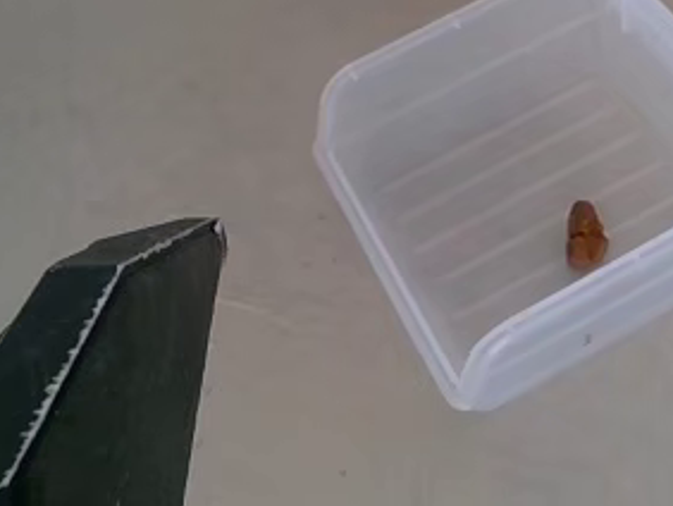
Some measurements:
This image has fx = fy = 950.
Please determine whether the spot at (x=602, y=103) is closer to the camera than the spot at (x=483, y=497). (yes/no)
No

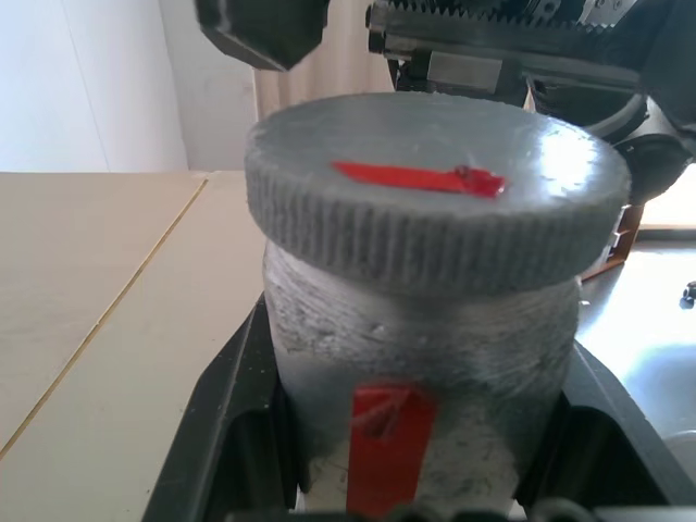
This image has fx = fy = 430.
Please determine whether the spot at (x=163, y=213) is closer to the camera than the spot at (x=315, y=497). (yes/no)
No

